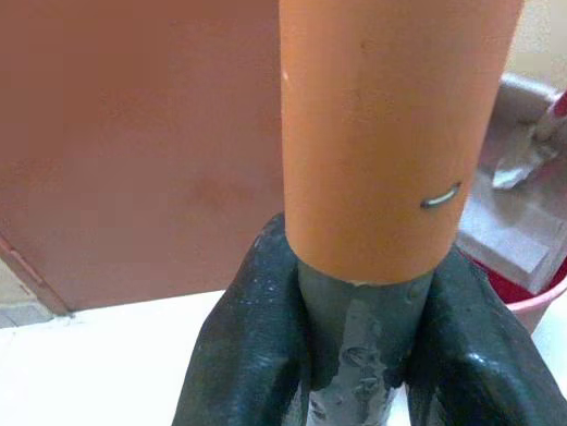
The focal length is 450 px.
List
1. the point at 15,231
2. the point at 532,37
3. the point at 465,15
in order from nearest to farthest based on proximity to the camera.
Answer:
the point at 465,15 < the point at 532,37 < the point at 15,231

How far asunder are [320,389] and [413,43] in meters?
0.059

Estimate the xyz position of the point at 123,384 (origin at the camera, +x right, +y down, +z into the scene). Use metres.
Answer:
(-0.322, 0.346, 0.919)

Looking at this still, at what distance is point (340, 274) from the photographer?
6.0 centimetres

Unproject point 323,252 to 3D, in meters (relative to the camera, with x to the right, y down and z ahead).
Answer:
(0.006, 0.005, 0.060)

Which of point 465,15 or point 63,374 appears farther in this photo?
point 63,374

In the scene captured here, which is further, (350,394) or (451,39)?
(350,394)

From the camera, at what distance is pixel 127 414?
0.869 m

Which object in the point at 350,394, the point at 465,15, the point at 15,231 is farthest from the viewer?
the point at 15,231

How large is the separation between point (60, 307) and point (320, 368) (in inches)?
45.04

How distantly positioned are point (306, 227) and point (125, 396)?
964 mm

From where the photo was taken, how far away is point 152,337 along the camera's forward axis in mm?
987

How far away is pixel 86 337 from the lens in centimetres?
102.7

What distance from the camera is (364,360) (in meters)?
0.070

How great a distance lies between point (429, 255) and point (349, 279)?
1.1 cm

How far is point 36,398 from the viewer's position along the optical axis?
0.939 meters

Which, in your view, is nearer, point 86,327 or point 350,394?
point 350,394

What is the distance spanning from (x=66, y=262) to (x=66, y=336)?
7.46 inches

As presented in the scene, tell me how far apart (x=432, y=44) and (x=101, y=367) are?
1.051m

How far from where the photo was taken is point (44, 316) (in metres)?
1.083

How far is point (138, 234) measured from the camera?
3.031 feet

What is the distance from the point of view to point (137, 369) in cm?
93.5

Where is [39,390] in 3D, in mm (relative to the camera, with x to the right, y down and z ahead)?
(-503, 368, 951)
